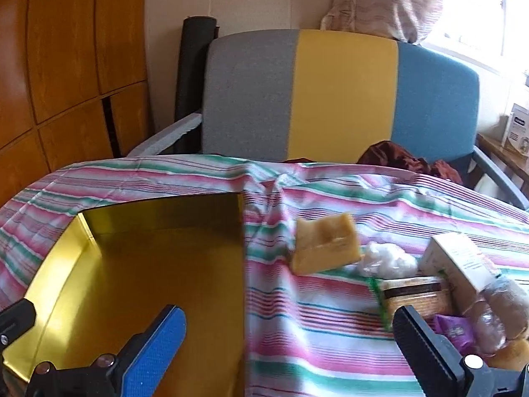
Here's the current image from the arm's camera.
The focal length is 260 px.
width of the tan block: 7 centimeters.
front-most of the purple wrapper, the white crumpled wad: The purple wrapper.
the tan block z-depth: 27 centimeters.
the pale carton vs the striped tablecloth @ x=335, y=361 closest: The striped tablecloth.
